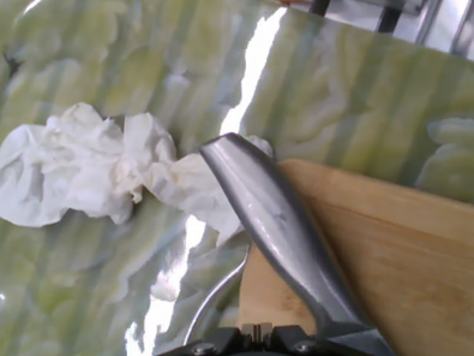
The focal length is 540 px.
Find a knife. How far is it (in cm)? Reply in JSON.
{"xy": [265, 201], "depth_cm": 26.8}
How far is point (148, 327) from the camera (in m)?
0.33
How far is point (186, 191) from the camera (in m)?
0.31
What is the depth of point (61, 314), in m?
0.35
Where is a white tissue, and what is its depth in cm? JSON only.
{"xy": [76, 164], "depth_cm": 33.8}
